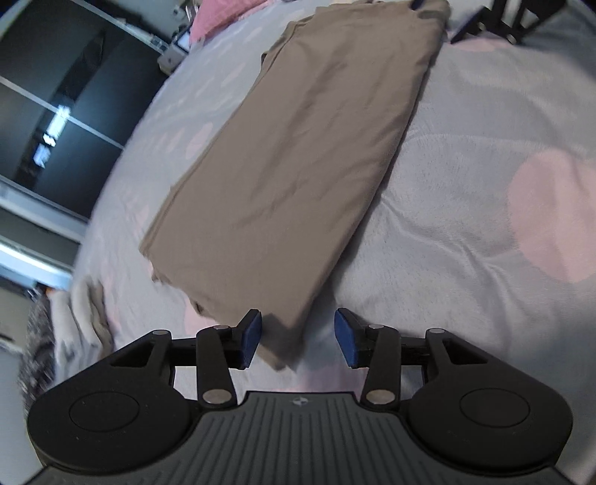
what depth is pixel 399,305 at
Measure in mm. The image puts pixel 399,305 at a depth of 135 millimetres.
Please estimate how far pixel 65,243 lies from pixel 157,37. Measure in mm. The Euclidean distance from pixel 65,243 to pixel 157,37 measures 3135 millimetres.
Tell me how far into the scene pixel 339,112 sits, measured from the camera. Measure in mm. The image puts pixel 339,112 at a depth of 205 millimetres.
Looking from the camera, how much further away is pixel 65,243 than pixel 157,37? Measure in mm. The difference in camera distance, pixel 65,243 minus pixel 157,37, is 1310 millimetres.
